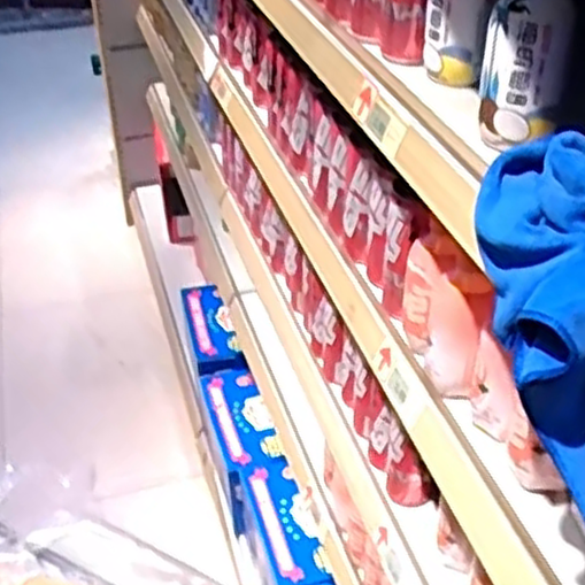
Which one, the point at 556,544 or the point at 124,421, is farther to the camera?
the point at 124,421

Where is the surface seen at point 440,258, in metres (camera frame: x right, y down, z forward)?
(0.134, -0.031, 0.779)

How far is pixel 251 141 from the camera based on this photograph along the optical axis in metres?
1.340

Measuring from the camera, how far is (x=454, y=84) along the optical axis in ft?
2.562

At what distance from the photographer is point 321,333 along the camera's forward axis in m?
1.189

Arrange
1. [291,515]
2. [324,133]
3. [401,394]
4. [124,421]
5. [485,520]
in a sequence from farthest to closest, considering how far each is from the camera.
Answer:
[124,421], [291,515], [324,133], [401,394], [485,520]

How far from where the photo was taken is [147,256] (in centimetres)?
261.1

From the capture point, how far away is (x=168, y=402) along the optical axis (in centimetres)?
198.2

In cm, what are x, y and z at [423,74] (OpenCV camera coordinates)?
(12.2, -20.4, 80.3)

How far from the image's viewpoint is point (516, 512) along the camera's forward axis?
2.313 ft

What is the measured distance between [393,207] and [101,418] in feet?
4.096

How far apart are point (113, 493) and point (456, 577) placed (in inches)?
46.13

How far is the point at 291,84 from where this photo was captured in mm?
1124

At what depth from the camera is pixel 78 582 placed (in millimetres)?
793

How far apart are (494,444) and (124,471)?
4.419ft

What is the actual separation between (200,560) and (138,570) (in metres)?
1.278

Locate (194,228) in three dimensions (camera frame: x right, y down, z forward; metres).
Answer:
(-0.277, -0.183, 2.468)

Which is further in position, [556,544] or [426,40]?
[426,40]

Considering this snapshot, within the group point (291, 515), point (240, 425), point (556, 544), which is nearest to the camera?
point (556, 544)

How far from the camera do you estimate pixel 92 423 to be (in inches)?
75.97

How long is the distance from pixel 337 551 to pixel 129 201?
1.814 meters

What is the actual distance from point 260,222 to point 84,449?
2.464 feet

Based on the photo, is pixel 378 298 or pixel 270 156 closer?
pixel 378 298
